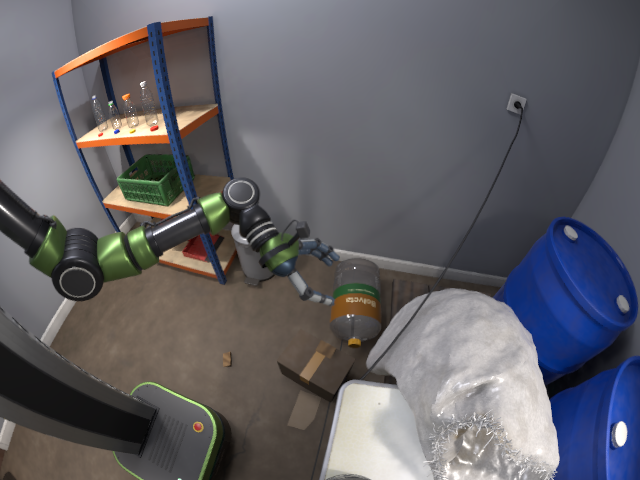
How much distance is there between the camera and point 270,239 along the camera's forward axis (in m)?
0.471

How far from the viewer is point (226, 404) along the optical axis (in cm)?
111.6

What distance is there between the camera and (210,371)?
4.051 feet

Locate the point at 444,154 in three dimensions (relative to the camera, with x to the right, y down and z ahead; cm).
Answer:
(60.0, -41.2, 114.2)

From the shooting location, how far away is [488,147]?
1047 millimetres

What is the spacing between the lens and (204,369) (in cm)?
123.8

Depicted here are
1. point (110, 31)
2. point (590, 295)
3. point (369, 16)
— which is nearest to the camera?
point (590, 295)

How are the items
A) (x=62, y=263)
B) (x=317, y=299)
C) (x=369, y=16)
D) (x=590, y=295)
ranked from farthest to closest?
1. (x=369, y=16)
2. (x=590, y=295)
3. (x=317, y=299)
4. (x=62, y=263)

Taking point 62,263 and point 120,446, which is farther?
point 120,446

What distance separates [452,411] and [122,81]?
7.067 ft

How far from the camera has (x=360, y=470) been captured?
0.450 metres

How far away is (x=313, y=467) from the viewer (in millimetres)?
917

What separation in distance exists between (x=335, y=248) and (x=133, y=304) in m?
1.459

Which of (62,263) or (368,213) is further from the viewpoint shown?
(368,213)

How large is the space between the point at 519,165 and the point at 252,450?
6.298ft

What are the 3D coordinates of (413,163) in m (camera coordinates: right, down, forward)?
(0.460, -0.377, 1.219)

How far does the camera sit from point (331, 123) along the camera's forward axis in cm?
117.1

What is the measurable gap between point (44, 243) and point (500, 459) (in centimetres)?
107.4

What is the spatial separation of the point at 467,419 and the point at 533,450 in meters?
0.214

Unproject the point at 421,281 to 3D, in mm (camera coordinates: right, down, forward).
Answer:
(690, 282, 1706)

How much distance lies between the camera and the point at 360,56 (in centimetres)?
91.9

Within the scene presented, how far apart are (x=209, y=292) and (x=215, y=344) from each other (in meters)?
0.373
